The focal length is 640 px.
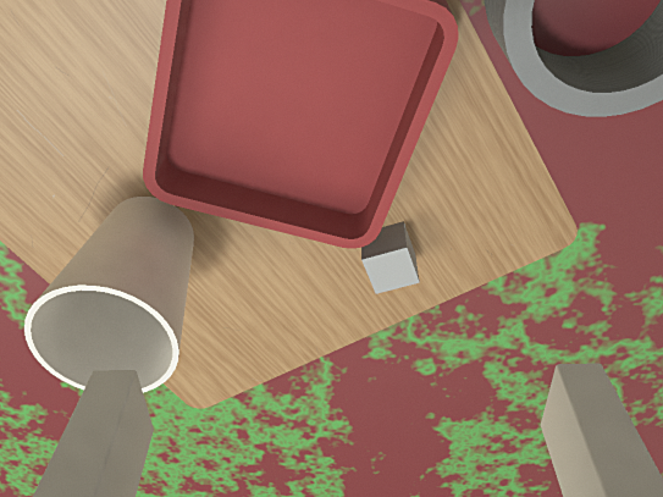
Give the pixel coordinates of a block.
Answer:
[391, 259]

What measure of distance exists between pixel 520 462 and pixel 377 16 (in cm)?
38.1

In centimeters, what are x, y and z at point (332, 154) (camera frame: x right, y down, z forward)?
(0.1, -5.3, 36.1)

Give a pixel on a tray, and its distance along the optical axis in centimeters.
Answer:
(292, 89), 33.9 centimeters

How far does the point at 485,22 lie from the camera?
320mm

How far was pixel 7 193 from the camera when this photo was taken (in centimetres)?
38.4

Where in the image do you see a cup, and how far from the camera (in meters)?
(114, 325), 0.370 meters

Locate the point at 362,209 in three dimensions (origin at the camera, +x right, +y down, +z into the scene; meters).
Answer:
(0.018, -0.023, 0.382)

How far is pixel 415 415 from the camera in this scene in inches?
19.53

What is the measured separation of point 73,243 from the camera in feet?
1.329

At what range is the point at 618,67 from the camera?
0.308 m

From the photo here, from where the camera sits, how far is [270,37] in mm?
322

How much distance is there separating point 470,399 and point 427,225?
0.539ft

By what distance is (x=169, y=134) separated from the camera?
0.356m

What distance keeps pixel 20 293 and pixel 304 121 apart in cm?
23.5

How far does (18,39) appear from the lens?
0.329m
